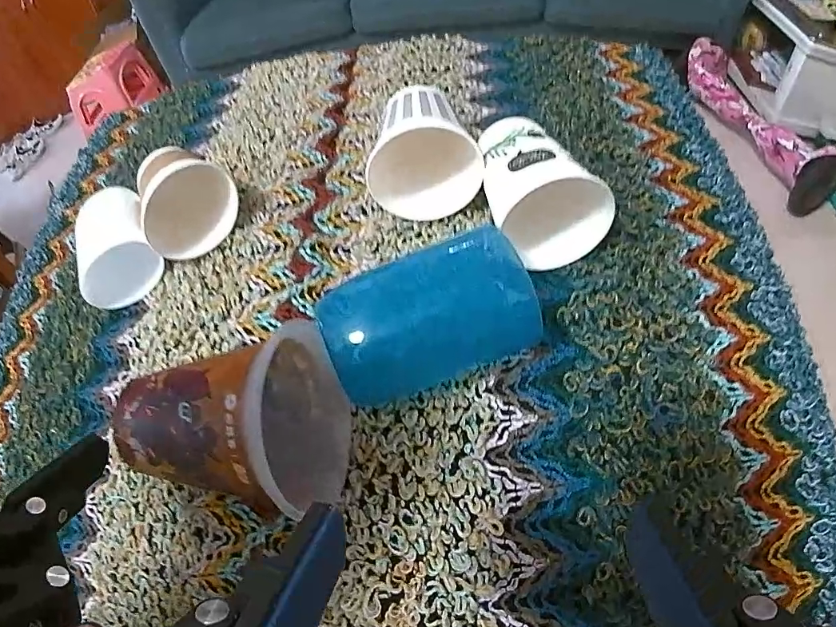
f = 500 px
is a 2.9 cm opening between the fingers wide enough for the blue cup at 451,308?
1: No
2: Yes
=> 1: No
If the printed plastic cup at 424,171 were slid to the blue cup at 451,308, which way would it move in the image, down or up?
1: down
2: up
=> 1: down
